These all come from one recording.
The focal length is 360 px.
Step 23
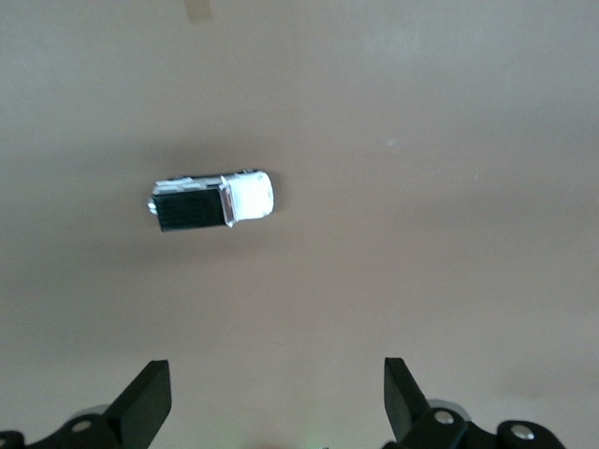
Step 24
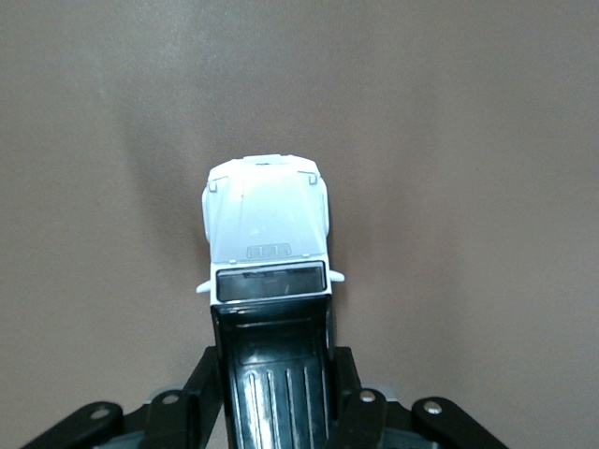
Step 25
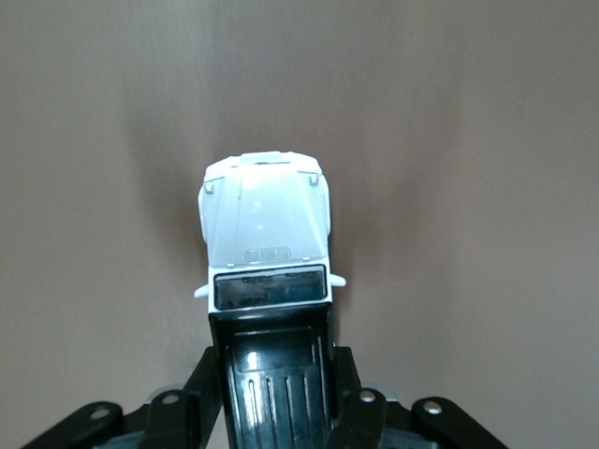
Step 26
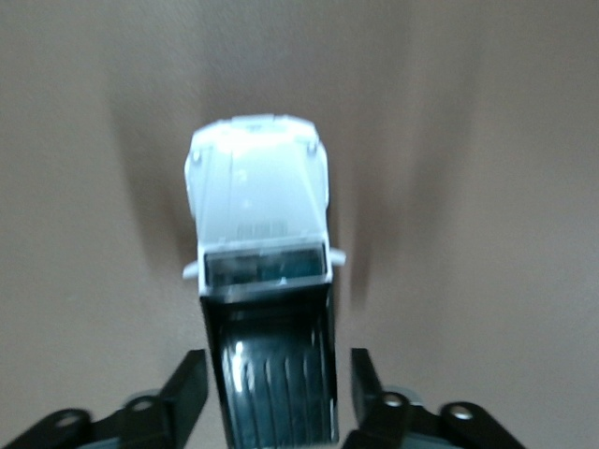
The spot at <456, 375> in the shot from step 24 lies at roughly 19.5 cm from the camera.
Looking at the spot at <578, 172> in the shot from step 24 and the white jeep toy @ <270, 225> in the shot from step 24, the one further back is the spot at <578, 172> in the shot from step 24.
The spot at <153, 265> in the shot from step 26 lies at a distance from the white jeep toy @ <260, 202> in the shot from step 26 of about 6.7 cm.
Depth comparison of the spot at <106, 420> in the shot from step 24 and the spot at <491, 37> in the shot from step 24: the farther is the spot at <491, 37> in the shot from step 24.
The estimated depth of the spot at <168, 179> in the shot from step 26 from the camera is 15.1 cm.
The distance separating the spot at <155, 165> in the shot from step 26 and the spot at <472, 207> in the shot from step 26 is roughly 14.2 cm.
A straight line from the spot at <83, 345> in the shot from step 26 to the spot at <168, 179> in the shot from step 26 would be 9.3 cm long.
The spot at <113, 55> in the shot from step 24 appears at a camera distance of 15.8 cm.
